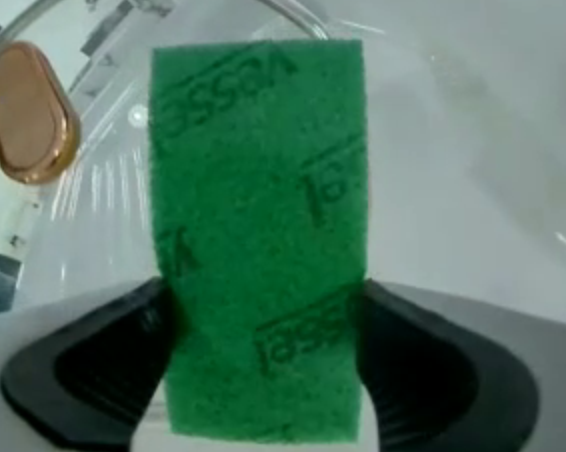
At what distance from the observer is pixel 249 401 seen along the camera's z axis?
118 millimetres

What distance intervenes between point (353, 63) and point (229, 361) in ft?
0.369

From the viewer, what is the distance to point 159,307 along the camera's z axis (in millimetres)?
99

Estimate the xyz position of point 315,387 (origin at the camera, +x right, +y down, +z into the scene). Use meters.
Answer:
(0.013, 0.063, 0.118)

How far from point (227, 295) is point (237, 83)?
0.231ft

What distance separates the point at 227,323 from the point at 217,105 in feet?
0.245

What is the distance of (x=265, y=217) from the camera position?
98mm

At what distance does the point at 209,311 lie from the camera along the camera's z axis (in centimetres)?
10.6

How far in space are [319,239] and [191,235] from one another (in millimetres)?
42

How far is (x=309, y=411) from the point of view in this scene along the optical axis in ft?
0.394

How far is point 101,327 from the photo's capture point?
7.5 centimetres

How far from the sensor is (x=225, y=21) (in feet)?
0.782

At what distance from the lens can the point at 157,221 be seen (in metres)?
0.095

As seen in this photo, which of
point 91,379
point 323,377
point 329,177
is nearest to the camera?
point 91,379

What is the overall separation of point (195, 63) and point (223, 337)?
9.4 cm

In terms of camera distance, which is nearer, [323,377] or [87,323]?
[87,323]

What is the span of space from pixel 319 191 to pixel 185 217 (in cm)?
4.4

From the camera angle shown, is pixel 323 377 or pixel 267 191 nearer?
pixel 267 191

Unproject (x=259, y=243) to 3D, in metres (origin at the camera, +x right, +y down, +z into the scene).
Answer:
(-0.008, 0.006, 0.100)

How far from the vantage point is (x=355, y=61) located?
8.4cm

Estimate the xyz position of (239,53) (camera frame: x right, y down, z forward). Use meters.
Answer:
(-0.013, -0.051, 0.079)

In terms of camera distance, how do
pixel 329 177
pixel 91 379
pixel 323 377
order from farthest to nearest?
pixel 323 377 > pixel 329 177 > pixel 91 379
